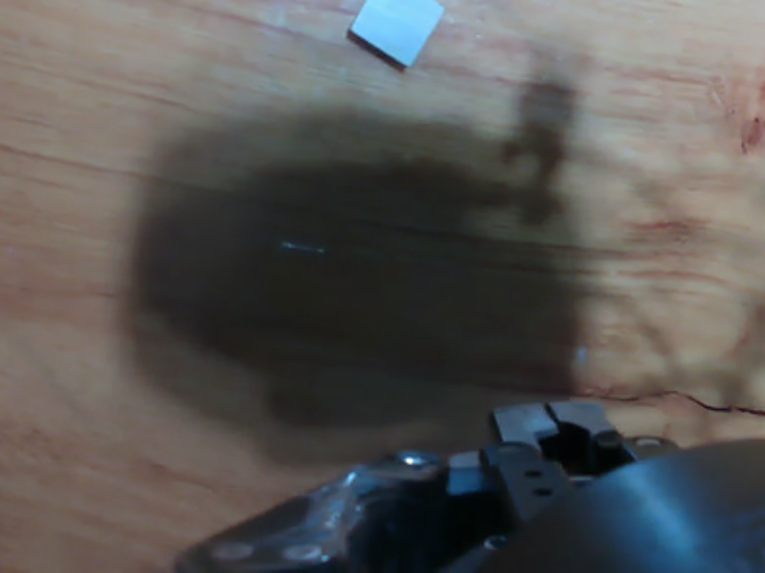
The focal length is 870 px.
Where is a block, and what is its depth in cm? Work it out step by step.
Pixel: (397, 18)
Endpoints: (366, 0), (427, 38)
Size in pixels = sqrt((427 - 366)^2 + (38 - 0)^2) = 72 px
Actual size ≈ 3.0 cm
Depth = focal length * actual size / size in pixels = 870 * 3.0 / 72 = 36.2 cm
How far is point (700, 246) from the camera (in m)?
0.432
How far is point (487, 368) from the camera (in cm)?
44.2
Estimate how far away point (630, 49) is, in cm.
40.4
